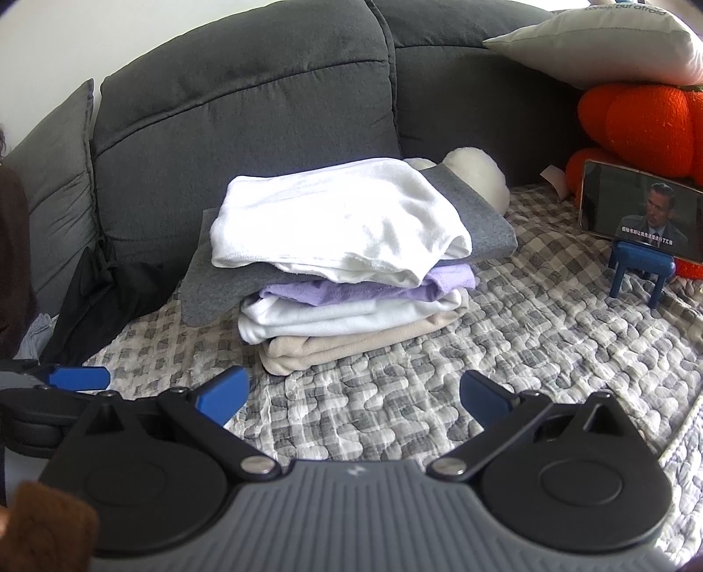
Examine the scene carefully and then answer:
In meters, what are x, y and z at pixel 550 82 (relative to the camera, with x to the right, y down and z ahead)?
(0.348, -0.371, 0.408)

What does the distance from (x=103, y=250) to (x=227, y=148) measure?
313mm

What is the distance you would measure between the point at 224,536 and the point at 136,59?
0.778m

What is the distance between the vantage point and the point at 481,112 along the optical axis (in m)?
0.449

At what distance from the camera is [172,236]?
45.4cm

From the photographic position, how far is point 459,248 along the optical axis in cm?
21.4

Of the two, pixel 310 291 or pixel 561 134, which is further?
pixel 561 134

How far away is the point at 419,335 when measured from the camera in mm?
286

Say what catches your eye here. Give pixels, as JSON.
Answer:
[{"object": "grey pillow", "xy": [602, 48]}, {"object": "small blue stand", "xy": [643, 258]}]

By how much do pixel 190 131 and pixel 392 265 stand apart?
1.444 feet

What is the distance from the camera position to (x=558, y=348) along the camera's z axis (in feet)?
0.782

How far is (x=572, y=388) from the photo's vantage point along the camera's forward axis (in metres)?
0.205

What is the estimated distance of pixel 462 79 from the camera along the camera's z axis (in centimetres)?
44.0

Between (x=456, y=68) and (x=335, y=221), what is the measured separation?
433 mm

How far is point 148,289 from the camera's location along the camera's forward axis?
1.388 feet

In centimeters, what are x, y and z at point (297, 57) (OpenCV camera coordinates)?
(-8.8, -36.9, 41.2)

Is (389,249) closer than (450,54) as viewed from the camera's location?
Yes

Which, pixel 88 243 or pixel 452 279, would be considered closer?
pixel 452 279
